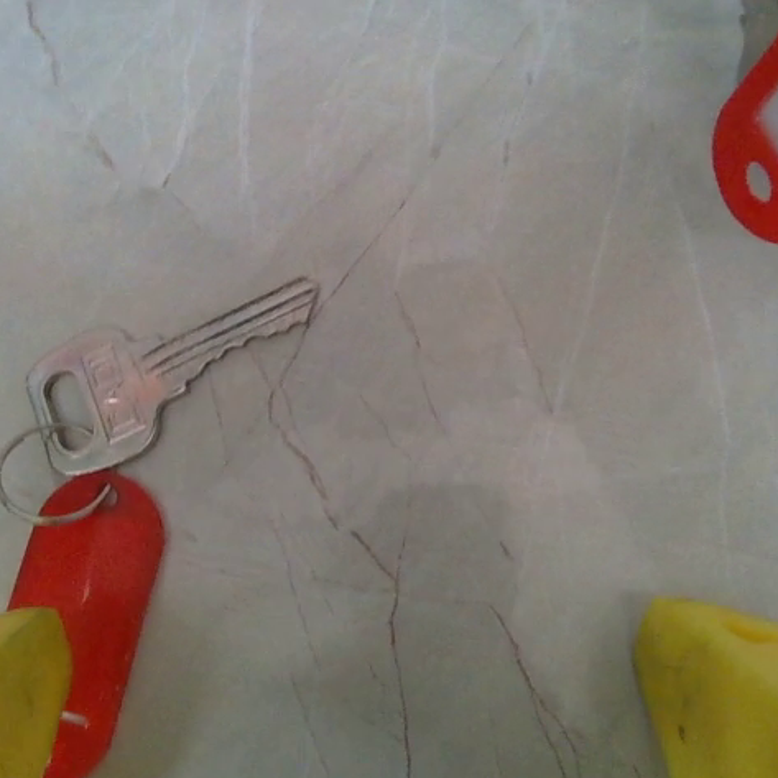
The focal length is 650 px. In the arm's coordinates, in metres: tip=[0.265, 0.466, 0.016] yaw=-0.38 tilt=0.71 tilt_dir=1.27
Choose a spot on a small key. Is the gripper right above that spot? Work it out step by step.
Small key: pixel (127, 377)
Spot straight below the gripper: (352, 638)
Offset right in the picture ~ -0.038 m
Offset up in the picture ~ 0.042 m
Picture right, in the arm's axes = (cos(yaw), sin(yaw)) = (cos(-0.38), sin(-0.38)) = (0.929, -0.371)
Picture up, in the arm's axes = (-sin(yaw), cos(yaw)) = (0.371, 0.929)
Move = offset right * picture right + offset up * picture up = -0.038 * (0.929, -0.371) + 0.042 * (0.371, 0.929) = (-0.020, 0.053) m
Goal = tip + move = (0.265, 0.466) + (-0.020, 0.053) = (0.245, 0.519) m
Distance to move = sqrt((-0.020)**2 + 0.053**2) = 0.057 m
Lined up (within 0.02 m)? 0.057 >= 0.02, so no
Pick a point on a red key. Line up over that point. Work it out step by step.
Red key: pixel (91, 568)
Spot straight below the gripper: (352, 638)
Offset right in the picture ~ -0.040 m
Offset up in the picture ~ 0.010 m
Picture right, in the arm's axes = (cos(yaw), sin(yaw)) = (cos(-0.38), sin(-0.38)) = (0.929, -0.371)
Picture up, in the arm's axes = (-sin(yaw), cos(yaw)) = (0.371, 0.929)
Move = offset right * picture right + offset up * picture up = -0.040 * (0.929, -0.371) + 0.010 * (0.371, 0.929) = (-0.033, 0.024) m
Goal = tip + move = (0.265, 0.466) + (-0.033, 0.024) = (0.232, 0.490) m
Distance to move = sqrt((-0.033)**2 + 0.024**2) = 0.041 m
Already lined up (within 0.02 m)? 0.041 >= 0.02, so no
